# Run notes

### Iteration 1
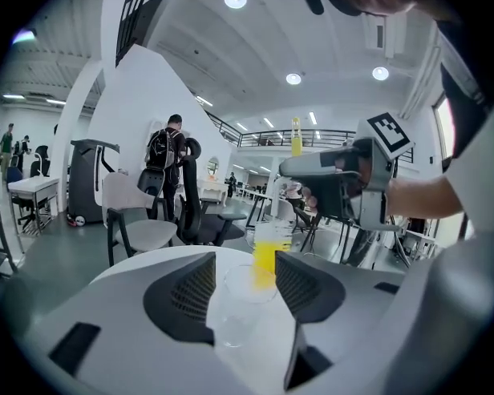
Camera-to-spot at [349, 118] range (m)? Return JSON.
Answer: {"answer_m": 3.92}
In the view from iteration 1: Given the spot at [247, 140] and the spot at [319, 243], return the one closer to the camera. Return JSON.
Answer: {"answer": "spot at [319, 243]"}

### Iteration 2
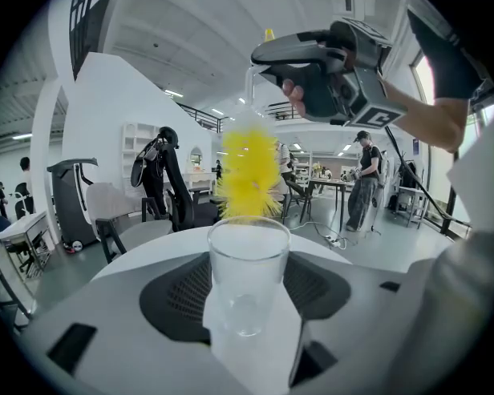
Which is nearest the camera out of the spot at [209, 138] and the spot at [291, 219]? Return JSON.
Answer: {"answer": "spot at [291, 219]"}
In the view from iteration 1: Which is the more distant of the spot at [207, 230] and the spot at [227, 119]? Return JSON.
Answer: {"answer": "spot at [227, 119]"}
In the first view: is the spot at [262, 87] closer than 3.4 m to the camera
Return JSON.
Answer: {"answer": false}
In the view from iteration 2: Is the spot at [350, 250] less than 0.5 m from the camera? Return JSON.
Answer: {"answer": false}
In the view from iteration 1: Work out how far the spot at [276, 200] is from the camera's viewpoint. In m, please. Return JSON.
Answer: {"answer_m": 0.18}
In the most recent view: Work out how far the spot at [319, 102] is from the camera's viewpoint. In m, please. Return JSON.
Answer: {"answer_m": 0.11}
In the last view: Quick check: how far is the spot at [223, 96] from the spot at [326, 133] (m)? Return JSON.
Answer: {"answer_m": 5.73}
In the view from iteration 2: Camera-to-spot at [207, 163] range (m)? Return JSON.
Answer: {"answer_m": 3.79}
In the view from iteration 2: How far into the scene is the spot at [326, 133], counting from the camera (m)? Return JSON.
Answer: {"answer_m": 3.60}
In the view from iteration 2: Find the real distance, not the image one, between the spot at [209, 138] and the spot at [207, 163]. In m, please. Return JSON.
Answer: {"answer_m": 0.86}
